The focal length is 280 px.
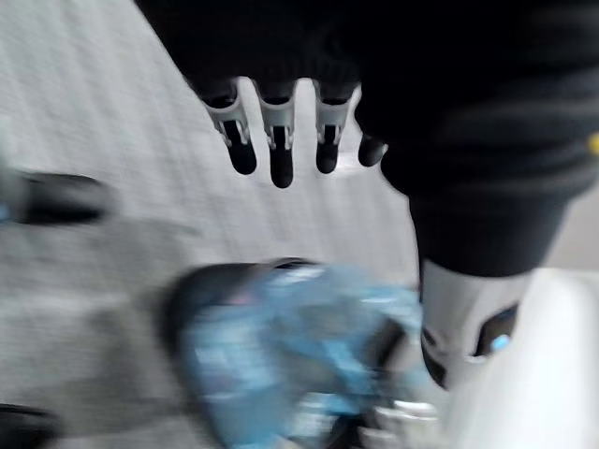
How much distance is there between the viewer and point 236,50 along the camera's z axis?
0.211 ft

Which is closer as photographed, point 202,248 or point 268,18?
point 268,18

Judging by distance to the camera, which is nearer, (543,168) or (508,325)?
(543,168)

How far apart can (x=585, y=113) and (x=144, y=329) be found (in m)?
0.56

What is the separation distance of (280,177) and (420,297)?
0.408ft

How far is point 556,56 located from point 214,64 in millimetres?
68

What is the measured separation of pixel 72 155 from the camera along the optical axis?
0.41m

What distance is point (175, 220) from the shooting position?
0.51 meters

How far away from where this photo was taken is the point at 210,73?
0.243 feet

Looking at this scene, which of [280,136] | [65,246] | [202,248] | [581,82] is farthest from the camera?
[202,248]

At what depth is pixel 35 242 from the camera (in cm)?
38.4

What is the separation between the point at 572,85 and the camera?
40 mm

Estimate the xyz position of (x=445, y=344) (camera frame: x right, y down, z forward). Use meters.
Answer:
(0.037, 0.030, 0.077)

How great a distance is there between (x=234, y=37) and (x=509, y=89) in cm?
5.3

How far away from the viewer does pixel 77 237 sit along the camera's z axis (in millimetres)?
416

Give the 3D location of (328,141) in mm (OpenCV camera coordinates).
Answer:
(12, -54, 169)

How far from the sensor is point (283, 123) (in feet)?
0.46

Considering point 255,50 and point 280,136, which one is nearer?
point 255,50

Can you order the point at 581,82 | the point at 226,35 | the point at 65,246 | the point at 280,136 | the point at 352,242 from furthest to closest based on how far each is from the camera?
1. the point at 352,242
2. the point at 65,246
3. the point at 280,136
4. the point at 226,35
5. the point at 581,82

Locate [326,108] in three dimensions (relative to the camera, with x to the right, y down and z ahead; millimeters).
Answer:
(9, -60, 137)

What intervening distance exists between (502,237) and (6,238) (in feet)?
1.74

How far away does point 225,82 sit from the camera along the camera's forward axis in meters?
0.09

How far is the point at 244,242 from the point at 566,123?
58.0cm
